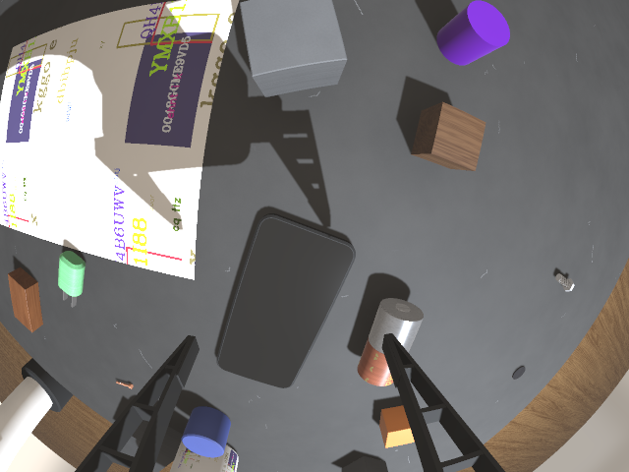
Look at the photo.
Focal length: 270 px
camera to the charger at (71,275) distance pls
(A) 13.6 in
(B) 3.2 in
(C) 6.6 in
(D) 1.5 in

(C)

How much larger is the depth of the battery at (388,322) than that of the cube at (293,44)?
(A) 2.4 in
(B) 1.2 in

(A)

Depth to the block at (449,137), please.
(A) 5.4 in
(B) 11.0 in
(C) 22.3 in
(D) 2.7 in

(A)

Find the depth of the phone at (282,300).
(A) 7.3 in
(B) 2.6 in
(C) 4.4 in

(A)

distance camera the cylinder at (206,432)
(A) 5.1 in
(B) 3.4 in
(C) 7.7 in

(C)

